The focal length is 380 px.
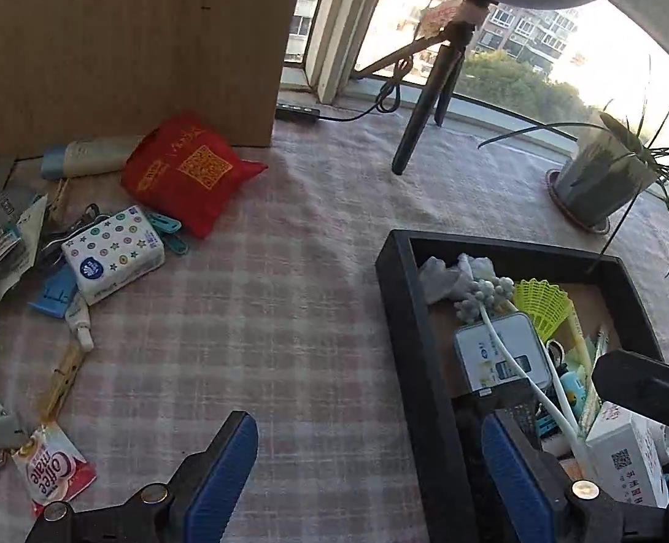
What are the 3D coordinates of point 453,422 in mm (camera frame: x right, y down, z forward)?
(71, 90, 207)

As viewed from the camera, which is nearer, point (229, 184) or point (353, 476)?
point (353, 476)

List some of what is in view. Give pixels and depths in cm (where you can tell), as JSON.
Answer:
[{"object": "red pouch", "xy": [187, 167], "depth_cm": 28.0}, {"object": "coffee sachet", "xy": [51, 469]}, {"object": "potted plant", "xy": [597, 186], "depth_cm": 38.7}, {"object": "star-printed tissue pack", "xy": [113, 254], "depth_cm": 23.8}, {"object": "black tray", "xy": [415, 389], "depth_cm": 23.8}, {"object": "wooden board", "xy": [89, 20]}]

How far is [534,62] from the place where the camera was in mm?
459

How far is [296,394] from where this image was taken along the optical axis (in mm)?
242

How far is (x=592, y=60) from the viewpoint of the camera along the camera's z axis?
43.0 centimetres

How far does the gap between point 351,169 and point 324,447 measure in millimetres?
270

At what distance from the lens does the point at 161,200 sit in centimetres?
27.3

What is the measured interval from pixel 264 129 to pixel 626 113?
0.630m

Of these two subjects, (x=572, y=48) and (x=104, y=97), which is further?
(x=572, y=48)

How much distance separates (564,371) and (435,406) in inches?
5.15

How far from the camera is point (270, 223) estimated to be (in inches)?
12.56

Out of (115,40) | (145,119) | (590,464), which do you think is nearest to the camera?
(590,464)

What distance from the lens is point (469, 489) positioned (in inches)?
7.24

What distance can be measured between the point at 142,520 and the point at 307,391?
0.189 metres

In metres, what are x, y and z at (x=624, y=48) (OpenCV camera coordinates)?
(0.448, -0.385, 0.396)

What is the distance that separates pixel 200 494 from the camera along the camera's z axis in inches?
2.76

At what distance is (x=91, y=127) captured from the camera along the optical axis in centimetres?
28.7
